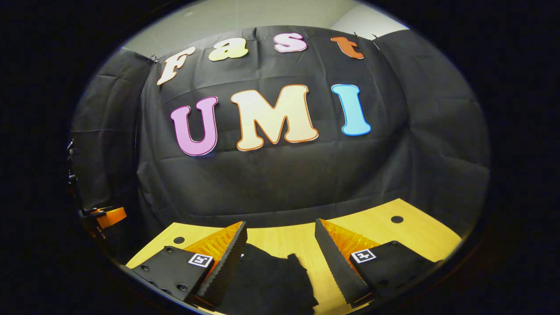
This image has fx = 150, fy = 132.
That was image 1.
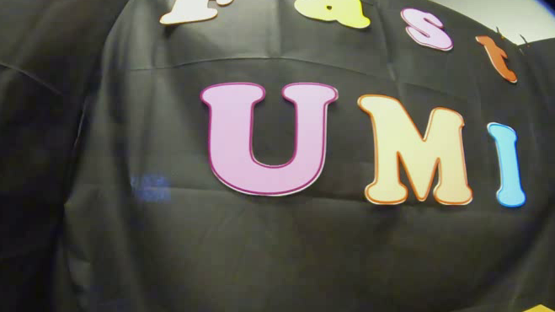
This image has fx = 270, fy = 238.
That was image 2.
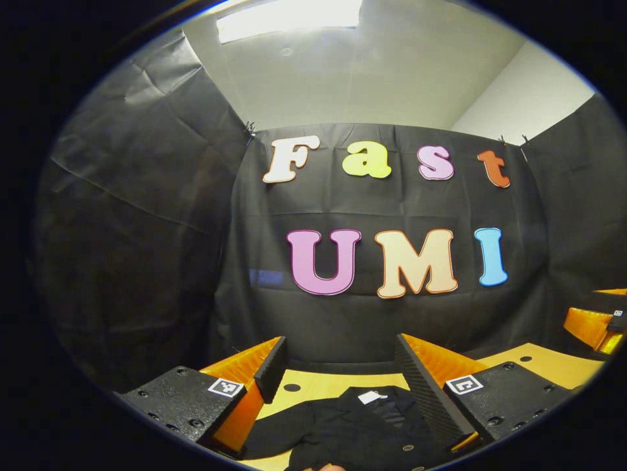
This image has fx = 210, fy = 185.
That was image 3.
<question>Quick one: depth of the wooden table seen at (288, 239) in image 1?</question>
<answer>40.0 cm</answer>
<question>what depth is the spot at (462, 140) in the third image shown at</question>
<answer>78.4 cm</answer>
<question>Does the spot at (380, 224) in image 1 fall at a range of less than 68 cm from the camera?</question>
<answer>yes</answer>
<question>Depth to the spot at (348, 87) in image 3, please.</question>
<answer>151.5 cm</answer>
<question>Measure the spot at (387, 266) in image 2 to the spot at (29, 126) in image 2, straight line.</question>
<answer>86.0 cm</answer>
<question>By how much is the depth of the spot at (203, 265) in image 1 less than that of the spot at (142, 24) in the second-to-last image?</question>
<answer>63.6 cm</answer>
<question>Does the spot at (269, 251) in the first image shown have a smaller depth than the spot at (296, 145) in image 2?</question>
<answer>yes</answer>
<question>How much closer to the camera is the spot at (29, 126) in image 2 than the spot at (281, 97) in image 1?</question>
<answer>23.9 cm</answer>
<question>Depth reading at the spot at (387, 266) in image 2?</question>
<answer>54.2 cm</answer>
